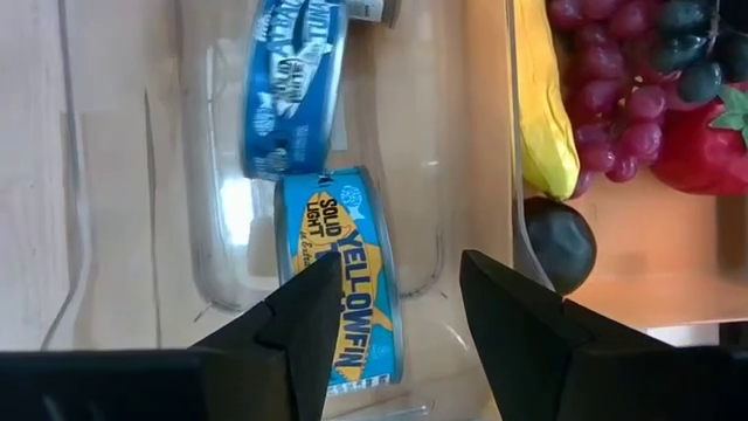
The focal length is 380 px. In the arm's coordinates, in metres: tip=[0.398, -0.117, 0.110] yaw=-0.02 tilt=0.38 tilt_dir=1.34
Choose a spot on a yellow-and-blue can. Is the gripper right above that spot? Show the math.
Yellow-and-blue can: at (350, 281)
Where the gripper would land: (373, 243)
Offset right in the image ≈ -0.017 m
Offset up in the image ≈ -0.002 m
Image right, in the arm's axes = (cos(yaw), sin(yaw)) = (cos(-0.02), sin(-0.02)) = (1.000, -0.020)
Image up, in the arm's axes = (-sin(yaw), cos(yaw)) = (0.020, 1.000)
Move = offset right × image right + offset up × image up = -0.017 × (1.000, -0.020) + (-0.002) × (0.020, 1.000) = (-0.017, -0.002) m
Goal = tip + move = (0.398, -0.117) + (-0.017, -0.002) = (0.381, -0.119) m
Length of the move = √((-0.017)² + (-0.002)²) = 0.017 m
Lined up (within 0.02 m)? 0.017 < 0.02, so yes
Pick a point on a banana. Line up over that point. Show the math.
Banana: at (544, 105)
Where the gripper would land: (373, 243)
Offset right in the image ≈ 0.084 m
Offset up in the image ≈ 0.074 m
Image right, in the arm's axes = (cos(yaw), sin(yaw)) = (cos(-0.02), sin(-0.02)) = (1.000, -0.020)
Image up, in the arm's axes = (-sin(yaw), cos(yaw)) = (0.020, 1.000)
Move = offset right × image right + offset up × image up = 0.084 × (1.000, -0.020) + 0.074 × (0.020, 1.000) = (0.085, 0.072) m
Goal = tip + move = (0.398, -0.117) + (0.085, 0.072) = (0.483, -0.045) m
Length of the move = √(0.085² + 0.072²) = 0.111 m
Already lined up (within 0.02 m)? 0.111 ≥ 0.02, so no
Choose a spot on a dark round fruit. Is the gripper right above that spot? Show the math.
Dark round fruit: at (559, 239)
Where the gripper would land: (373, 243)
Offset right in the image ≈ 0.089 m
Offset up in the image ≈ 0.006 m
Image right, in the arm's axes = (cos(yaw), sin(yaw)) = (cos(-0.02), sin(-0.02)) = (1.000, -0.020)
Image up, in the arm's axes = (-sin(yaw), cos(yaw)) = (0.020, 1.000)
Move = offset right × image right + offset up × image up = 0.089 × (1.000, -0.020) + 0.006 × (0.020, 1.000) = (0.089, 0.004) m
Goal = tip + move = (0.398, -0.117) + (0.089, 0.004) = (0.487, -0.113) m
Length of the move = √(0.089² + 0.004²) = 0.089 m
Lined up (within 0.02 m)? 0.089 ≥ 0.02, so no
